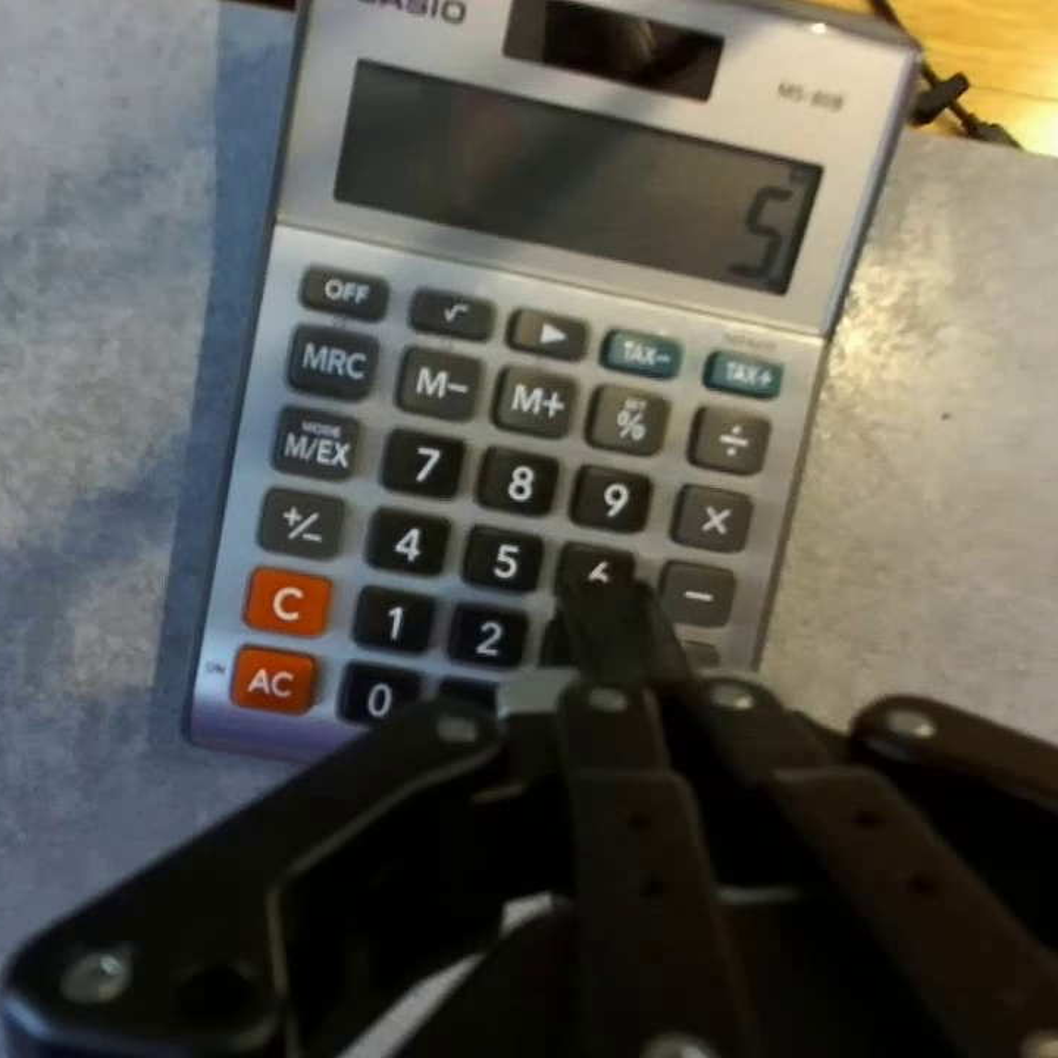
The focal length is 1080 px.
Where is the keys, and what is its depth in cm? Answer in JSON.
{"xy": [506, 559], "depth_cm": 19.2}
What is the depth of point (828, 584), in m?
0.215
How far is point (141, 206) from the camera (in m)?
0.194
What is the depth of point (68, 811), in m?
0.201
